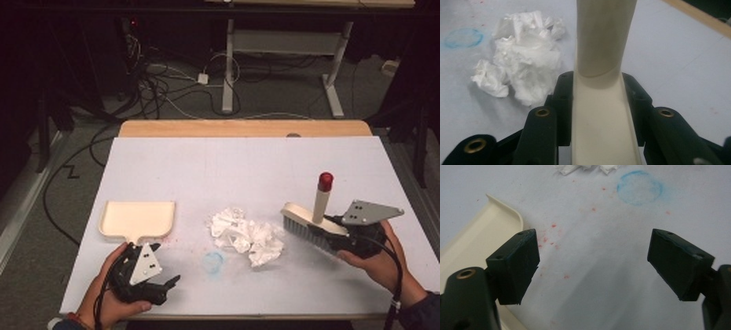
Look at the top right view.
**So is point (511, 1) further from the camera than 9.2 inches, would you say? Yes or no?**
Yes.

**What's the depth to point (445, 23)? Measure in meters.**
0.249 meters.

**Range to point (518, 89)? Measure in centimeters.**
18.6 centimeters.

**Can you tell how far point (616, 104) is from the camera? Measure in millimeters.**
86 millimeters.

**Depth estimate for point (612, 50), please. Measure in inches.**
3.3 inches.

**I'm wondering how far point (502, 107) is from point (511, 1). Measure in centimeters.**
22.1 centimeters.

